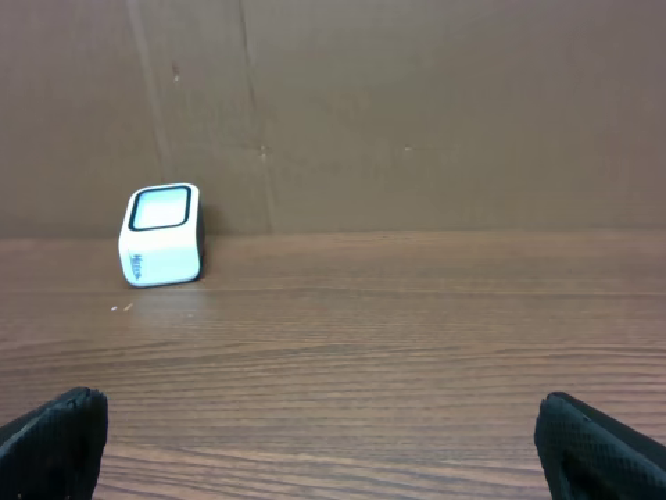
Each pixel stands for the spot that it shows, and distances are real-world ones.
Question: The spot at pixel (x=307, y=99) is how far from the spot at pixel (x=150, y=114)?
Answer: 21.6 cm

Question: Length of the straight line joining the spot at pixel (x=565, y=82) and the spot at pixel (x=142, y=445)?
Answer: 56.6 cm

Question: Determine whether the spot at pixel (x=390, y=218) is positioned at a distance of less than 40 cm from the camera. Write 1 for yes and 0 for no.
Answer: 0

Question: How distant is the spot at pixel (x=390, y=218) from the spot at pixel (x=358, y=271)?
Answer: 12.4 cm

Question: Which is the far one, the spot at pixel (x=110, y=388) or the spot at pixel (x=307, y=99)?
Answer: The spot at pixel (x=307, y=99)

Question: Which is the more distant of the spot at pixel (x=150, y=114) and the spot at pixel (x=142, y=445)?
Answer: The spot at pixel (x=150, y=114)

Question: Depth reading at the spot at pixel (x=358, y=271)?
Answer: 53.2 cm

